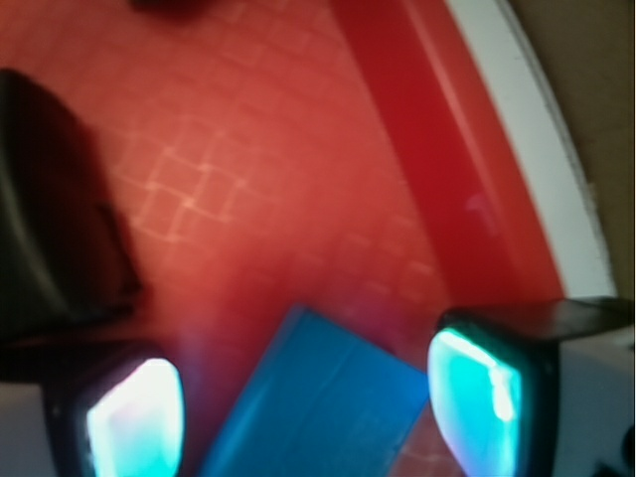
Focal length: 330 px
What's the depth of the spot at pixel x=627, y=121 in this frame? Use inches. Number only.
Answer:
3.5
